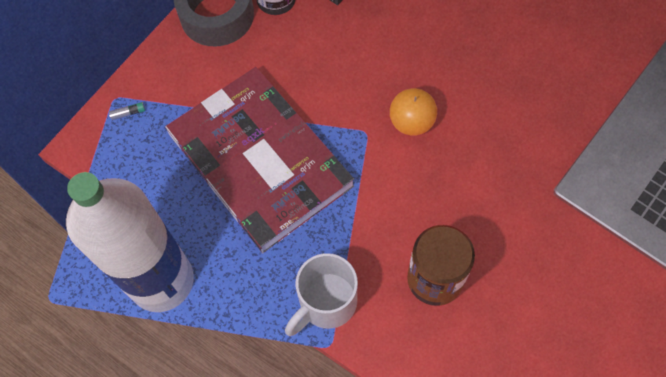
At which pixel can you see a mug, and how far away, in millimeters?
(325, 293), 978 millimeters

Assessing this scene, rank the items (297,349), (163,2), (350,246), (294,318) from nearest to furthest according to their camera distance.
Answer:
(294,318) < (350,246) < (163,2) < (297,349)

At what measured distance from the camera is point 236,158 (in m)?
1.036

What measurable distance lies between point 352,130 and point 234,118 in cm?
17.0

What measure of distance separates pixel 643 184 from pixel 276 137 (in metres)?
0.511

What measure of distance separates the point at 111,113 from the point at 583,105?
2.252 ft

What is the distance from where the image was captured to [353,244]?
100.9 centimetres

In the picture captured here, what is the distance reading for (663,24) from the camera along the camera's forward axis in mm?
1137

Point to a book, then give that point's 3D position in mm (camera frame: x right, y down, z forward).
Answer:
(260, 159), at (-101, -41, 1034)

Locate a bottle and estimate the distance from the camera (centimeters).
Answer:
(128, 241), 76.4 centimeters

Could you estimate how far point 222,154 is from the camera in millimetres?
1039

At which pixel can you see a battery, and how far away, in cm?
[126,111], 108.6 cm

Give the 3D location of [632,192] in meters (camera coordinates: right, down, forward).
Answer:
(0.409, 0.005, 1.016)

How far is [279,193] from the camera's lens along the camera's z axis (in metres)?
1.013

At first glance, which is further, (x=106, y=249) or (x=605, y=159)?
(x=605, y=159)

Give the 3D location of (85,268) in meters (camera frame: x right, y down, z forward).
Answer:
(-0.334, 0.108, 1.005)

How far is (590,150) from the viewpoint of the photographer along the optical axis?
1.042 m

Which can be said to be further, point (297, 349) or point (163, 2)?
point (297, 349)

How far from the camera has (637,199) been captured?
3.316 feet

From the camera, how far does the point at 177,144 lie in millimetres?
1068

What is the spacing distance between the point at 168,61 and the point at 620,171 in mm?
677
